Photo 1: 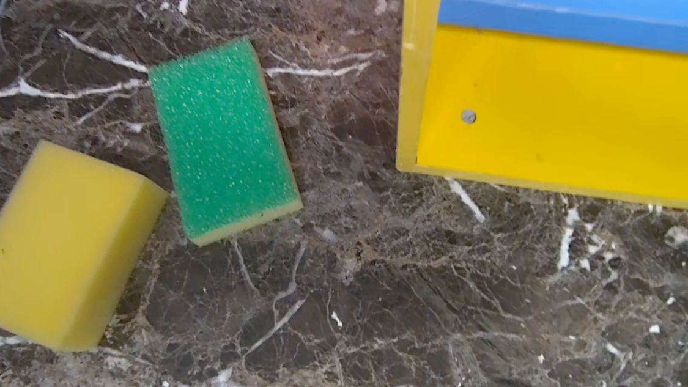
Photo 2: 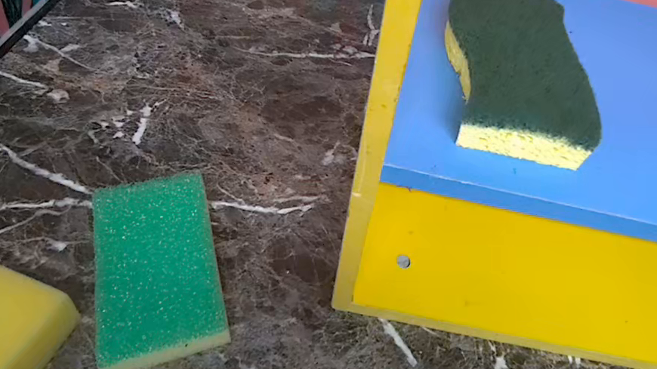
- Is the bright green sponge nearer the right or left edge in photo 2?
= left
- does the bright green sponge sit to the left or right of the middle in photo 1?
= left
